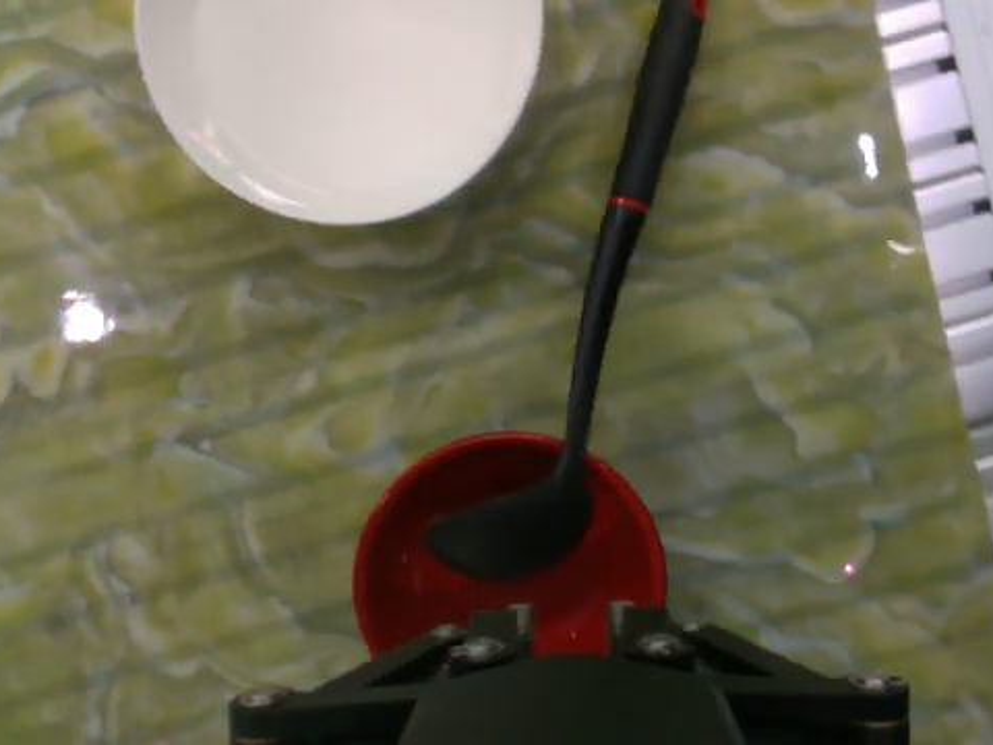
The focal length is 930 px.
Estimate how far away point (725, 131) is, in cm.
51.0
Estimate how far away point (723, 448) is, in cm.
53.2
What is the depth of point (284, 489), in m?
0.532
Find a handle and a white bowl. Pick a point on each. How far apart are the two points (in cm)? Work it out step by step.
Handle: at (681, 50), depth ~ 48.9 cm
White bowl: at (342, 102), depth ~ 48.2 cm
Offset in the image plane ~ 17.7 cm
Depth offset = 48.9 - 48.2 = 0.7 cm
Straight-line distance = sqrt(offset in the image plane**2 + depth offset**2) = sqrt(17.7**2 + 0.7**2) = 17.7 cm
